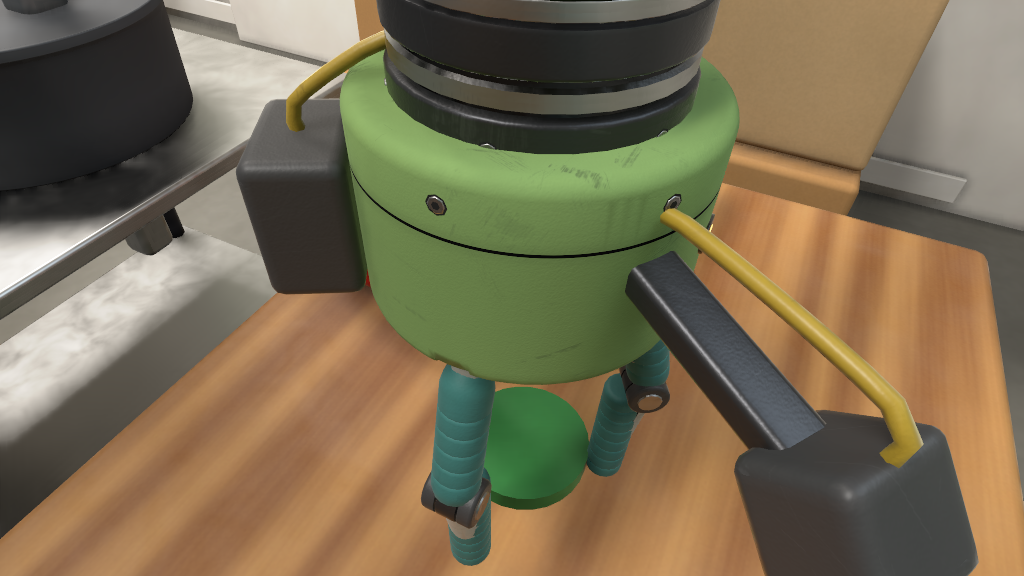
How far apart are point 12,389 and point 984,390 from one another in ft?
3.46

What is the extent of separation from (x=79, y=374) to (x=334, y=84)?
1.773ft

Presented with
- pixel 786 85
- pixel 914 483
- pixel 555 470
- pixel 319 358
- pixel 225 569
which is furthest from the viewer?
pixel 786 85

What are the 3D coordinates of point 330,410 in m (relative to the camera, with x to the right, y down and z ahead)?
(-0.101, 0.068, 0.340)

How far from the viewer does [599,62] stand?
0.308 ft

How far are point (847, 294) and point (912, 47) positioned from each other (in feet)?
2.51

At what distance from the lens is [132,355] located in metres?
0.86

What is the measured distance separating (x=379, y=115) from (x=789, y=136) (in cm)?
116.8

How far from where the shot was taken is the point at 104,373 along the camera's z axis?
83.8 cm

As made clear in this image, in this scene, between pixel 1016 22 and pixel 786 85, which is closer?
pixel 786 85

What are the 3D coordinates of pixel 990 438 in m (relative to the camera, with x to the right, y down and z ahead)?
(0.268, 0.084, 0.341)

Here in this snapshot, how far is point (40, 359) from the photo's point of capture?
852 mm

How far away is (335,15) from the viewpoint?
7.419 ft

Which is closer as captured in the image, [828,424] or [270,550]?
[828,424]

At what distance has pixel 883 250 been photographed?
0.46 m

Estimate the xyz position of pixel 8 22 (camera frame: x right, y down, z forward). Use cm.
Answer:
(-42.3, -22.3, 51.1)

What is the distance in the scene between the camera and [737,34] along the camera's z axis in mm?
1053

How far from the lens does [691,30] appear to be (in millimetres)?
99

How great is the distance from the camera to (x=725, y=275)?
43.4 cm

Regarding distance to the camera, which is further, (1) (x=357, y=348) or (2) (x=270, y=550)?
(1) (x=357, y=348)

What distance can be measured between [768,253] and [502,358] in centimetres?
38.1

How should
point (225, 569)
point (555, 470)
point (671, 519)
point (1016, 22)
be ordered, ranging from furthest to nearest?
point (1016, 22), point (671, 519), point (225, 569), point (555, 470)

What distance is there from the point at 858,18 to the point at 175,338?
45.45 inches
